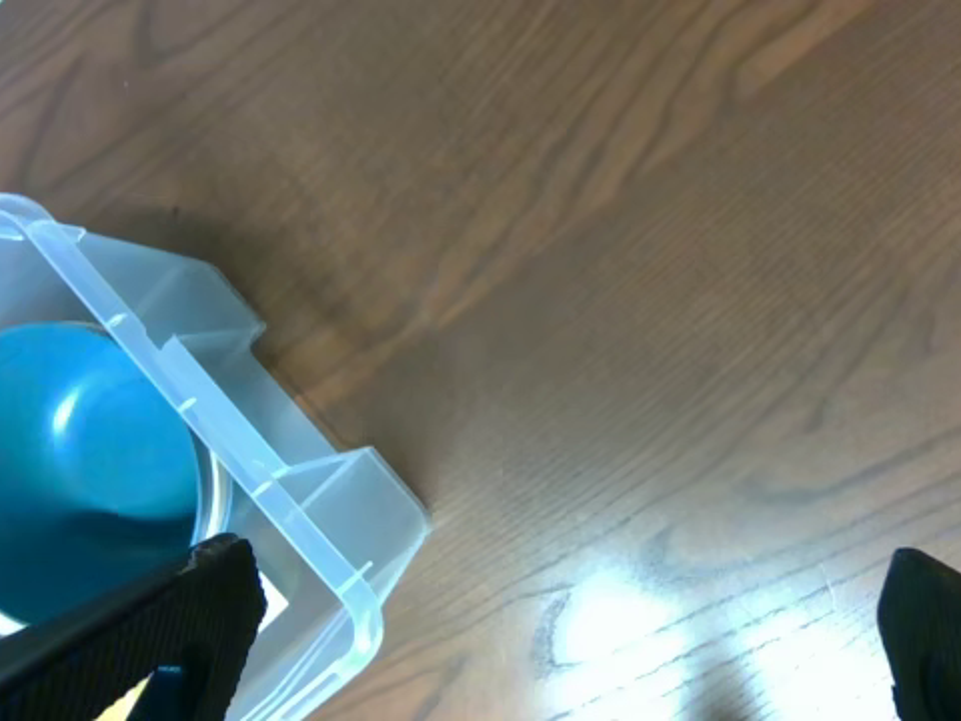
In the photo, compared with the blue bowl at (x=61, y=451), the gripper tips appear lower.
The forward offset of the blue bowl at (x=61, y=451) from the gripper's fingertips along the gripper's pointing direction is 270 mm.
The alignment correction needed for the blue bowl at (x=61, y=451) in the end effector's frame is 317 mm left and 151 mm down.
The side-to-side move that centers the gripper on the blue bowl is 317 mm left.
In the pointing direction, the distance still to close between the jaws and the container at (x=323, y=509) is 183 mm.
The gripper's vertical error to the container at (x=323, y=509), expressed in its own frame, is 127 mm down.
